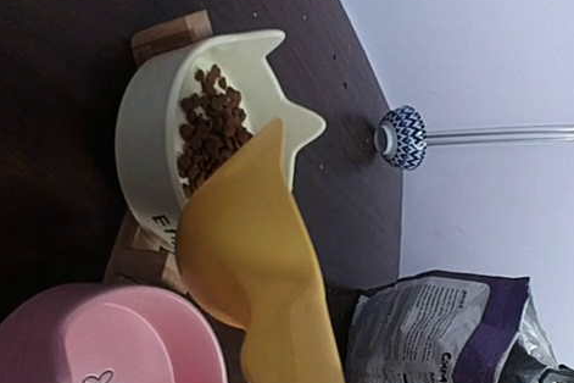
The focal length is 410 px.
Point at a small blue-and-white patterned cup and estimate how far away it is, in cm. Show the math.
Position in the image: (400, 134)
Opposite edges: (388, 112), (415, 167)
Size in the image = sqrt((415 - 388)**2 + (167 - 112)**2) = 61 px
Real size ~ 10.6 cm
Depth = focal length * real size / size in the image = 410 * 10.6 / 61 = 71.2 cm
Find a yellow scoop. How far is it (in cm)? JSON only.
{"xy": [245, 253], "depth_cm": 11.5}
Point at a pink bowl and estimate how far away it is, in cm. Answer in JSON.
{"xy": [99, 382], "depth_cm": 15.9}
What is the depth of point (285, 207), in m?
0.120
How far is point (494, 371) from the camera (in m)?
0.310
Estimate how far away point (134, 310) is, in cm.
17.3
